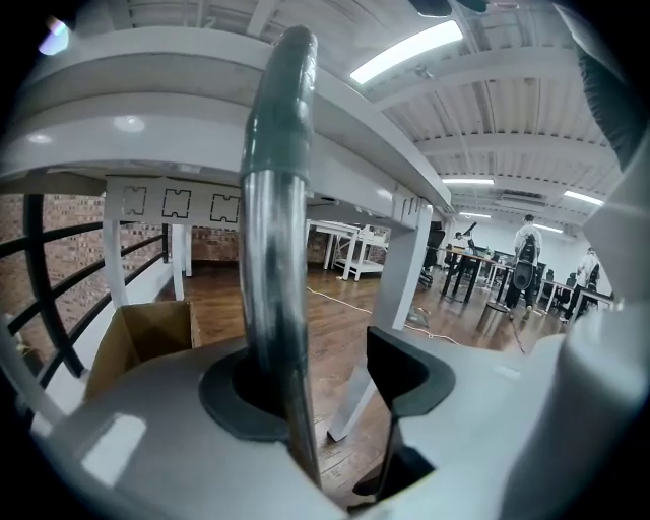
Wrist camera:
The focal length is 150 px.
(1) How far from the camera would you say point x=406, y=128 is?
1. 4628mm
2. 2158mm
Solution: 2. 2158mm
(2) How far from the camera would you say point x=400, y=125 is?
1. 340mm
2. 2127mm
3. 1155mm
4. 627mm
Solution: 2. 2127mm
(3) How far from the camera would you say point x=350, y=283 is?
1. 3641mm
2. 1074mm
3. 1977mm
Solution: 3. 1977mm
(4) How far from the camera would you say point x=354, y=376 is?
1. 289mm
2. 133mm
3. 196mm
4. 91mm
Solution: 1. 289mm
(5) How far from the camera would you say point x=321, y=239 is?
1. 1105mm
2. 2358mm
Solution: 2. 2358mm
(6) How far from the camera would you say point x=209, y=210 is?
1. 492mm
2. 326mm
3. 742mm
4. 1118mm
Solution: 2. 326mm
